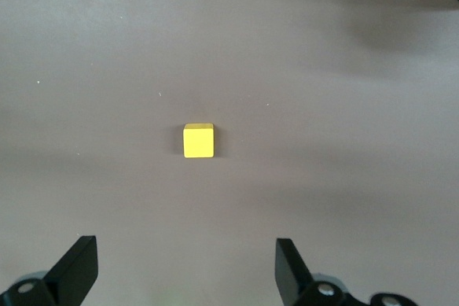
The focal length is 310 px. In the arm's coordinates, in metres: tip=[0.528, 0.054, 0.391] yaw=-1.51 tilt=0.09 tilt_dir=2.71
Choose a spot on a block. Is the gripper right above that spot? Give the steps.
Block: at (198, 141)
Spot straight below the gripper: (210, 129)
Error right in the picture ≈ -0.019 m
Error up in the picture ≈ -0.020 m
Picture right, in the arm's axes = (cos(yaw), sin(yaw)) = (cos(-1.51), sin(-1.51)) = (0.061, -0.998)
Picture up, in the arm's axes = (-sin(yaw), cos(yaw)) = (0.998, 0.061)
Move = error right × picture right + error up × picture up = -0.019 × (0.061, -0.998) + (-0.020) × (0.998, 0.061) = (-0.021, 0.018) m
New position = tip + move = (0.528, 0.054) + (-0.021, 0.018) = (0.507, 0.072) m
Length of the move = √((-0.021)² + 0.018²) = 0.028 m
Lined up (within 0.02 m)? 0.028 ≥ 0.02, so no
